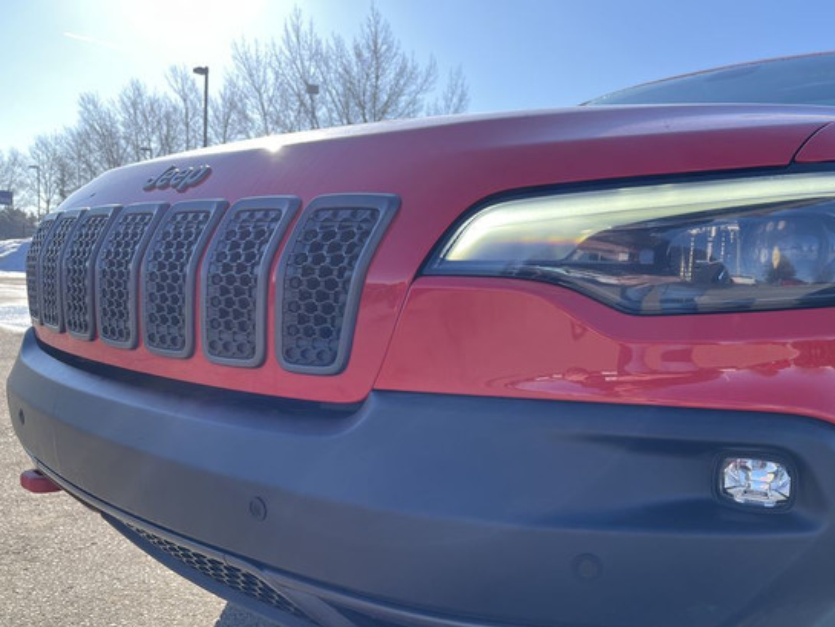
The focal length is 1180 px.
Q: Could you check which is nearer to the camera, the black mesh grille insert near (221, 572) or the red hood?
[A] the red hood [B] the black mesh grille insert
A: A
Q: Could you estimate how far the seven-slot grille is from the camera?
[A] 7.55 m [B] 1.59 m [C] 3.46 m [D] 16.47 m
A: B
